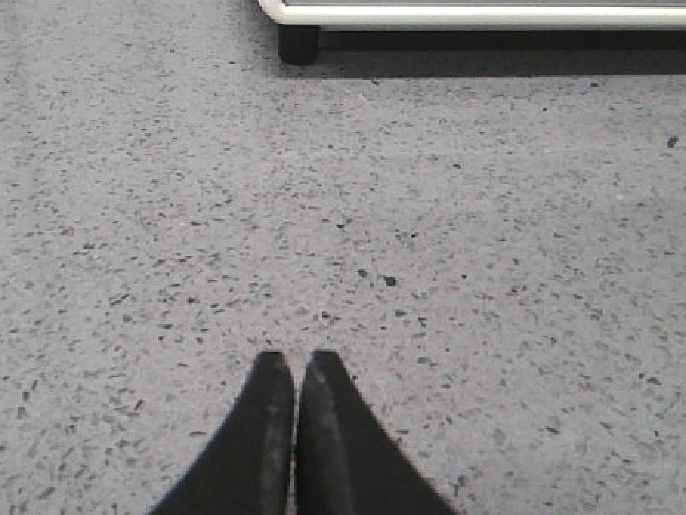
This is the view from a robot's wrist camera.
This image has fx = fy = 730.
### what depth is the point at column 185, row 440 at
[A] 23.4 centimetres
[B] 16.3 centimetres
[B]

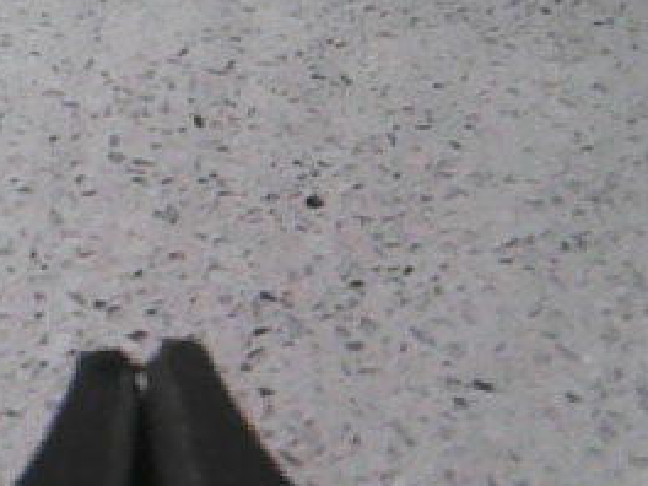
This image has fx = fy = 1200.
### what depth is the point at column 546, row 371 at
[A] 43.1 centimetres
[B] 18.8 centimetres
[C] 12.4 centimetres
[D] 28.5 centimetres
[B]

